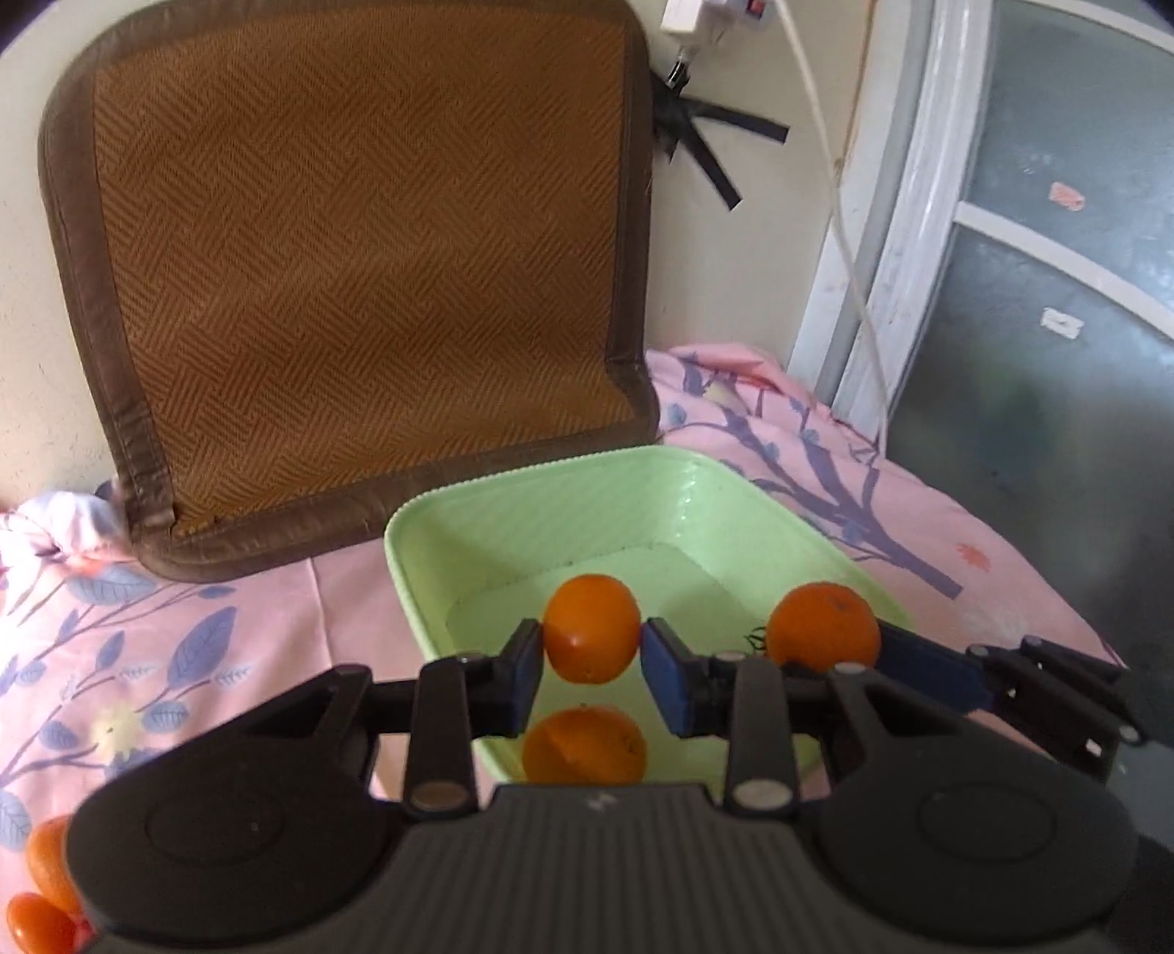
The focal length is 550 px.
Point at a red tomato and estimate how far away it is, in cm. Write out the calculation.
Position in the image: (593, 614)
Edges: (591, 574), (591, 683)
Size in pixels = 683 − 574 = 109 px
Actual size ≈ 3.0 cm
Depth = focal length × actual size ÷ size in pixels = 550 × 3.0 ÷ 109 = 15.1 cm
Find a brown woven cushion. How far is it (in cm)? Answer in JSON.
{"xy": [352, 243], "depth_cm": 25.8}
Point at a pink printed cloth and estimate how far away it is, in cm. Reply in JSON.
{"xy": [144, 667], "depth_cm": 17.2}
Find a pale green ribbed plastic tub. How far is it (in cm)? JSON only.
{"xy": [706, 555], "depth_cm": 28.1}
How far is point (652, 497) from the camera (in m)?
0.28
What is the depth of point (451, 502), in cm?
22.7
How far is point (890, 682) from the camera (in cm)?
8.5
